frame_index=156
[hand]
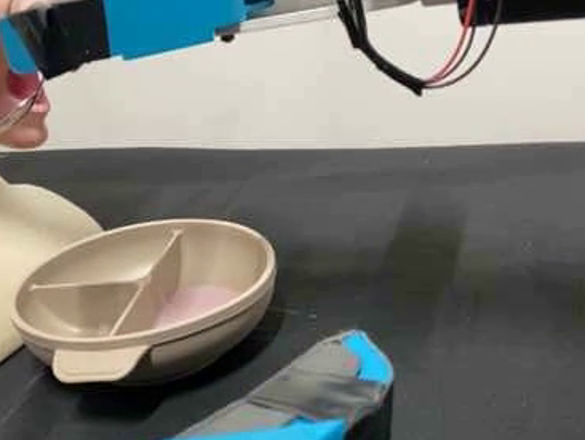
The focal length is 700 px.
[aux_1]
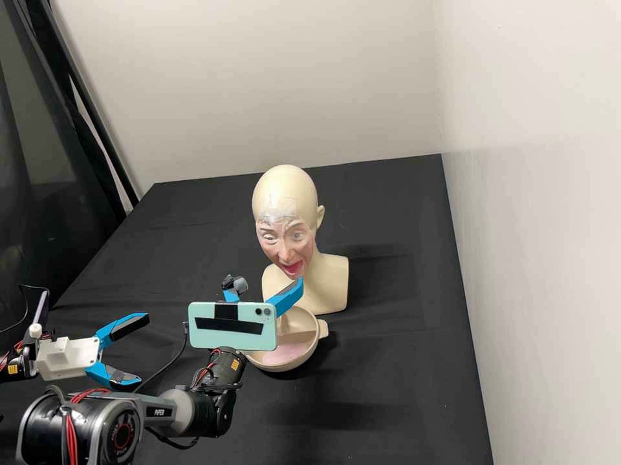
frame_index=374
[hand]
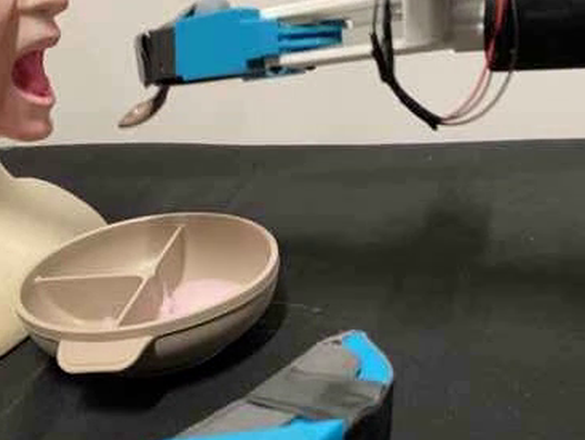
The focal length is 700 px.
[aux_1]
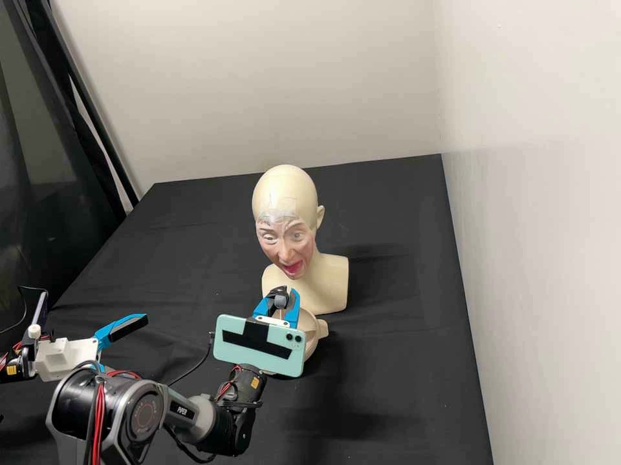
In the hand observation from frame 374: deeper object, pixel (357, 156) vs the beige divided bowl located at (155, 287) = pixel (357, 156)
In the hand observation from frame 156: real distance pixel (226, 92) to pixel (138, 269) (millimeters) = 352
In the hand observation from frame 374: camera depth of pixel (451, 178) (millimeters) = 662
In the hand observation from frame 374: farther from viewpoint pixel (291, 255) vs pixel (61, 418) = pixel (291, 255)
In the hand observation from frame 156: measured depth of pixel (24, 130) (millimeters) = 473
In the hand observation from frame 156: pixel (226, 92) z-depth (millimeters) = 822
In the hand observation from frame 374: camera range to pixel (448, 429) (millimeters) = 357
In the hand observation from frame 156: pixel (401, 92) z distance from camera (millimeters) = 761
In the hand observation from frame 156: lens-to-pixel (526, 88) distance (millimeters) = 722
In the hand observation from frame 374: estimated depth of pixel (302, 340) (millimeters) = 447
